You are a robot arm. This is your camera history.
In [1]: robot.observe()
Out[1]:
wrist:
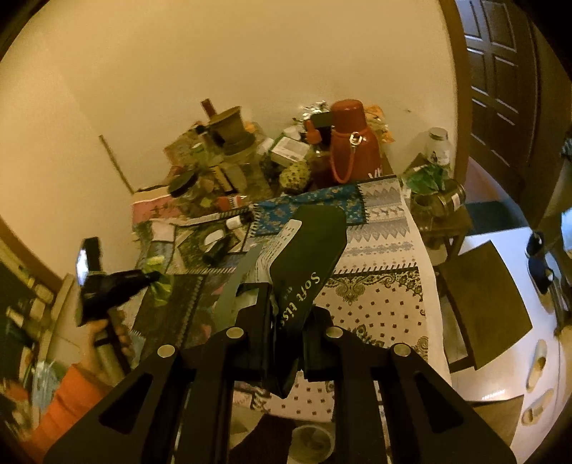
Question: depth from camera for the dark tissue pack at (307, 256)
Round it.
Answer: 10 cm

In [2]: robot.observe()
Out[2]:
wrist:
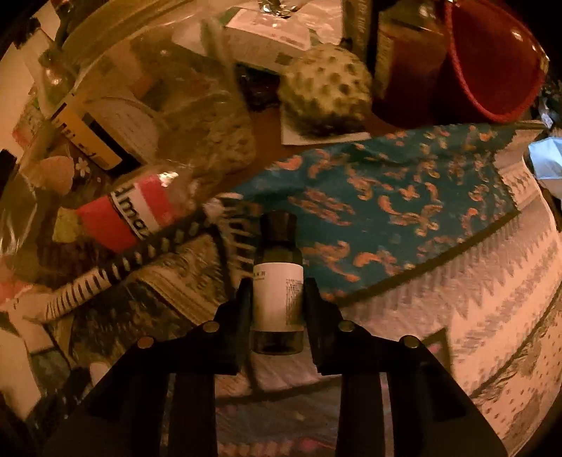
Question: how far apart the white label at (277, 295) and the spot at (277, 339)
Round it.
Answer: 2 cm

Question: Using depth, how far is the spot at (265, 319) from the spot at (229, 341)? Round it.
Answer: 3 cm

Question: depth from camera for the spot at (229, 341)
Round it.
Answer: 7 cm

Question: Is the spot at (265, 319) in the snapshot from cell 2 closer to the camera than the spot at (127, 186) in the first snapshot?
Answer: Yes

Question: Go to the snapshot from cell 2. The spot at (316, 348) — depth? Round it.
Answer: 7 cm

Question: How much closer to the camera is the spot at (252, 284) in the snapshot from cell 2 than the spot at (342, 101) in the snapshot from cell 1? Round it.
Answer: 23 cm

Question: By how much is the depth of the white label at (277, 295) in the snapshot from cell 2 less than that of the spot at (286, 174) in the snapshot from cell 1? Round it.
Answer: 40 cm

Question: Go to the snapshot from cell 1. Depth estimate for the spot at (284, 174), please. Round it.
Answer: 51 cm

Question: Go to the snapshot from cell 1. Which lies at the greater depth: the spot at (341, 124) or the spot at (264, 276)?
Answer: The spot at (341, 124)

